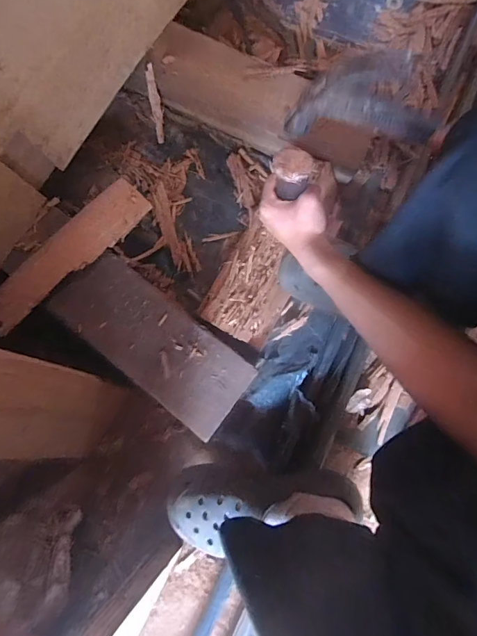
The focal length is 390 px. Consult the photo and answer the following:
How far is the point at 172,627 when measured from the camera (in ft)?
2.040

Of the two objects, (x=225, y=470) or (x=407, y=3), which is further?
(x=407, y=3)

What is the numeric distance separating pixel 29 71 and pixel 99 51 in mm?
124

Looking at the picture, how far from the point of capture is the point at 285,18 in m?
0.669

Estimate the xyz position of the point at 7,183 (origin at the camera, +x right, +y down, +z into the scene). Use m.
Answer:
(-0.299, -0.177, 0.474)

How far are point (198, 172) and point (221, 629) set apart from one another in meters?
0.681

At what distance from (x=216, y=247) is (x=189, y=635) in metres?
0.566

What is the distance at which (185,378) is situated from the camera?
1.743 ft

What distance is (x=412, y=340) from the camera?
33.7 centimetres

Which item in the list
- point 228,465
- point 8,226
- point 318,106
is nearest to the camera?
point 318,106

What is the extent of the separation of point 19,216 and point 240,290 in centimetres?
32.7

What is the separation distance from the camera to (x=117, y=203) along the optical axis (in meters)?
0.532

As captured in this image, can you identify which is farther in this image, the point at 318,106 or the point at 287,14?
the point at 287,14

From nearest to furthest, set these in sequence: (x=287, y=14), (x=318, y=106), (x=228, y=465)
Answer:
(x=318, y=106)
(x=228, y=465)
(x=287, y=14)

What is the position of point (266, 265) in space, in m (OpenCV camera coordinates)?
(0.040, -0.082, 0.565)

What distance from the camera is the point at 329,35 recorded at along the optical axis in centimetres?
67.3

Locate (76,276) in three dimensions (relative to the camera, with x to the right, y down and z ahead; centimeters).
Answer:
(-22.7, -6.3, 53.2)

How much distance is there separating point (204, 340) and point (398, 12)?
28.30 inches

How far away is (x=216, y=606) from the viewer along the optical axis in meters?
0.627

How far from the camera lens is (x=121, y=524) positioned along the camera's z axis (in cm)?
60.9

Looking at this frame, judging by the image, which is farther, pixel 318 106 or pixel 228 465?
pixel 228 465

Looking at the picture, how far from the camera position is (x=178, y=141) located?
2.055 feet

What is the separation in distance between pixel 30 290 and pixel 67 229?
0.098 meters
